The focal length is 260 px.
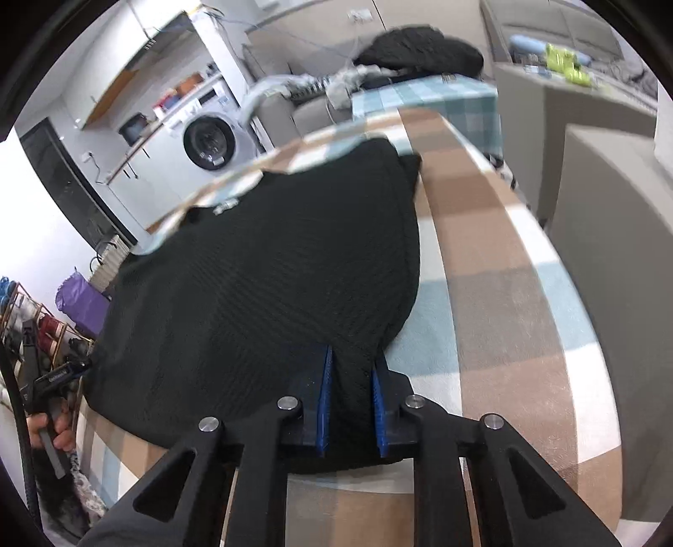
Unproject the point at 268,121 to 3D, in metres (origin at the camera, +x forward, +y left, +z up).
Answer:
(1.347, 0.507, 1.073)

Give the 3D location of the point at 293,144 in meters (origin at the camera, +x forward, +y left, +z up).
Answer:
(0.472, 0.114, 0.303)

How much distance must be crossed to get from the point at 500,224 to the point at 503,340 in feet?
0.319

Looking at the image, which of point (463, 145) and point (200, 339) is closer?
point (200, 339)

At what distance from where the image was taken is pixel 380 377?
0.099 m

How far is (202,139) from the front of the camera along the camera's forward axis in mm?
1566

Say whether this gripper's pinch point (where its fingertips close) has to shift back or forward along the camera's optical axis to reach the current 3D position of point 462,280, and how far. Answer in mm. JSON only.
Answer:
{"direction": "forward", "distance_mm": 29}

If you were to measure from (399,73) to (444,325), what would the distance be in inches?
59.41

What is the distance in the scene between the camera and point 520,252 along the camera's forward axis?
0.151 metres

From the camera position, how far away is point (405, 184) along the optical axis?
20.6 centimetres

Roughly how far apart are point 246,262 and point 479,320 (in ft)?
0.617

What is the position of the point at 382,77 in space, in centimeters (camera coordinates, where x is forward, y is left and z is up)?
(103.7, -18.8, 114.4)

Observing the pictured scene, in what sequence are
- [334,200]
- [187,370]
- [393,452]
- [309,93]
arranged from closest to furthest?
[393,452] < [187,370] < [334,200] < [309,93]

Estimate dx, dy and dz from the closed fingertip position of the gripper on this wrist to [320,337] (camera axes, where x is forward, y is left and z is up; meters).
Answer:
(0.016, 0.017, 0.008)

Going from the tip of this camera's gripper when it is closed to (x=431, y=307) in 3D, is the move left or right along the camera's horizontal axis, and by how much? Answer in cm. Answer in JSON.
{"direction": "right", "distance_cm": 5.2}

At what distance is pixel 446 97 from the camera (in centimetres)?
69.0

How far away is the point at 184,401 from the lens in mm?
155

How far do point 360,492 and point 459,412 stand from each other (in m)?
0.067

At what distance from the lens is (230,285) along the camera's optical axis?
0.658 ft

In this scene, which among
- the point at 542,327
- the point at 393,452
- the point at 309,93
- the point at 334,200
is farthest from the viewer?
the point at 309,93

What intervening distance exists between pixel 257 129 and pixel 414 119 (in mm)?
1540

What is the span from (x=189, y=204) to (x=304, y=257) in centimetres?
50.8

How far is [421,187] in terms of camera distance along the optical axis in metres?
0.232

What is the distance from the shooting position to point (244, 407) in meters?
0.139

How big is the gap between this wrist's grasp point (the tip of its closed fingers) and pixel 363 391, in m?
0.020

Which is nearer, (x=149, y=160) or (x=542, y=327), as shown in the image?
(x=542, y=327)

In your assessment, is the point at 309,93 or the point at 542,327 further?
the point at 309,93
